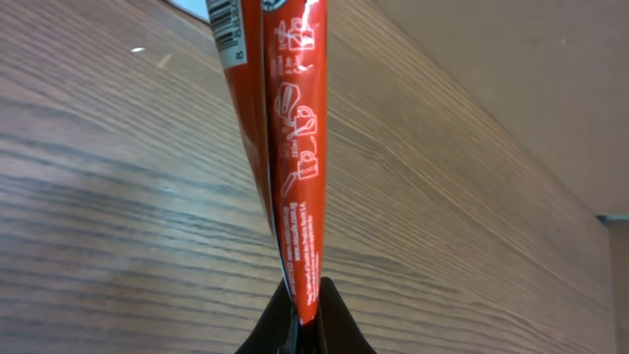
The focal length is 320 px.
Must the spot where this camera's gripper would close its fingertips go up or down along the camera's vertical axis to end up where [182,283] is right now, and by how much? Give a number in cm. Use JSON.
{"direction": "down", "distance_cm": 3.2}

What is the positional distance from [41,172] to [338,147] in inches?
8.08

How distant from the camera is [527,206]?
0.464 metres

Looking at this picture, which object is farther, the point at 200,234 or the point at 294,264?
the point at 200,234

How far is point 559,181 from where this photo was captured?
0.549 metres

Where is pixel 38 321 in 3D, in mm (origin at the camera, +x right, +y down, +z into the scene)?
(-136, 72, 157)

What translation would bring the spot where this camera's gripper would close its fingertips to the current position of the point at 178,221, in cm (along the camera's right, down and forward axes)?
(-8.4, -0.6, 10.6)

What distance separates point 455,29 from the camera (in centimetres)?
36.5

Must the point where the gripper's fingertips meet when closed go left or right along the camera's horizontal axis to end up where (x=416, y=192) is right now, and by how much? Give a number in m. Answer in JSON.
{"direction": "right", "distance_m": 0.109}

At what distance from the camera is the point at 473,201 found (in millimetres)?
388

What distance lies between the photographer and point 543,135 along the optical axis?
480 millimetres

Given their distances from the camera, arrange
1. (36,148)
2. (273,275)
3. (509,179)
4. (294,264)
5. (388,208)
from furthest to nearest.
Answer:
(509,179) > (388,208) > (273,275) > (36,148) > (294,264)

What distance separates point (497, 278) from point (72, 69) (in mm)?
462

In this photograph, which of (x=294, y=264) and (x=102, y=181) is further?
(x=102, y=181)

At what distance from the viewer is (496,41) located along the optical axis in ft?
1.194

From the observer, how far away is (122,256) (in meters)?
0.181

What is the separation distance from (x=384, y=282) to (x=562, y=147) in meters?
0.406

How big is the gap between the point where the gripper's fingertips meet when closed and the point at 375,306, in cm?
20.5

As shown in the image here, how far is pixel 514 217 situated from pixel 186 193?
432 millimetres

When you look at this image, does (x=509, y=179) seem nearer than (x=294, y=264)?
No

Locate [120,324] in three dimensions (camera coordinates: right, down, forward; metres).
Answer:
(-0.106, 0.083, 0.175)

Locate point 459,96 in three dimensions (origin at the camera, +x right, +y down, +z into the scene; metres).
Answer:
(0.192, -0.102, 0.412)

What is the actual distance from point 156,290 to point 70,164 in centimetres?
8.6

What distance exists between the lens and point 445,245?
13.51 inches

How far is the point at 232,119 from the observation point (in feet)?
0.764

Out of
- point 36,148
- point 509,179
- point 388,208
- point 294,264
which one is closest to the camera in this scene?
point 294,264

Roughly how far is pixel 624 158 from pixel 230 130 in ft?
1.911
